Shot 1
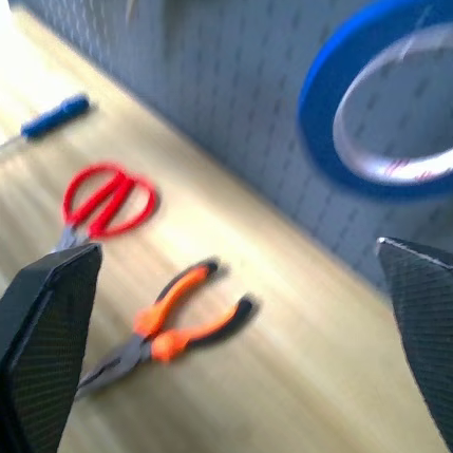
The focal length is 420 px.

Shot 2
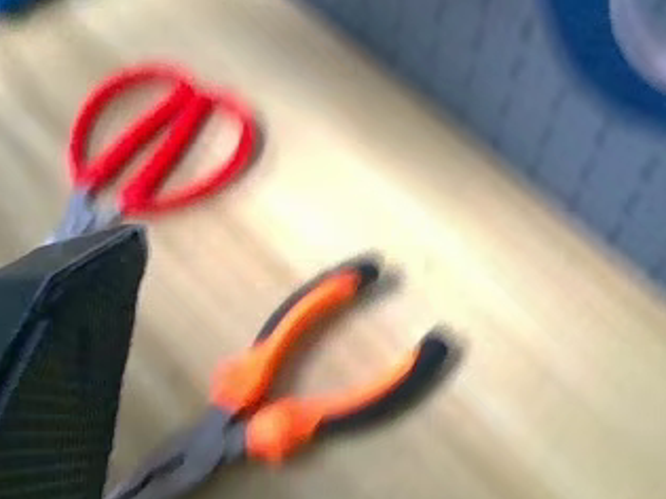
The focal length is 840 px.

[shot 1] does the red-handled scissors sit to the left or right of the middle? Left.
